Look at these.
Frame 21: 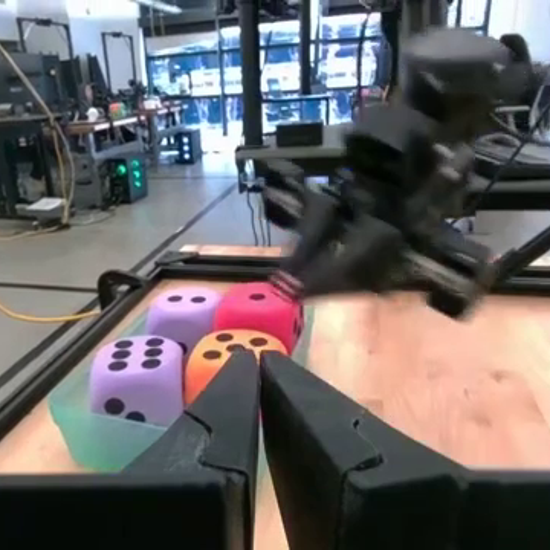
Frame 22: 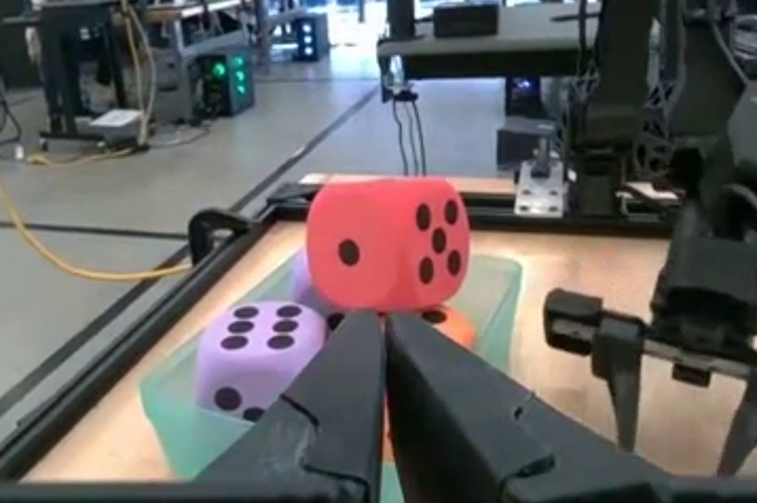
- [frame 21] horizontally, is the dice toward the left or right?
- left
